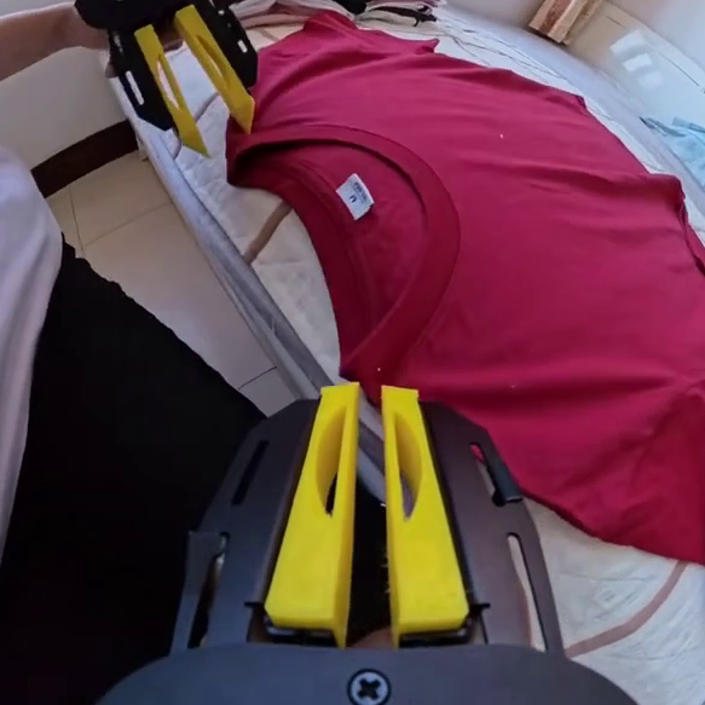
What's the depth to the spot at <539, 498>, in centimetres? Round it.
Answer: I'd estimate 17 centimetres.
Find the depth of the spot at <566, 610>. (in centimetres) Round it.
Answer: It's 15 centimetres away.
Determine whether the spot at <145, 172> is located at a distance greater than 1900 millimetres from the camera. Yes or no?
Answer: no
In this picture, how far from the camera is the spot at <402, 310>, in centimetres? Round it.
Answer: 21 centimetres or so.
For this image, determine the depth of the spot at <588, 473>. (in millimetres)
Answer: It's about 168 millimetres away.
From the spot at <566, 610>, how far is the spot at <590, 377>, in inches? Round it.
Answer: Just about 6 inches.
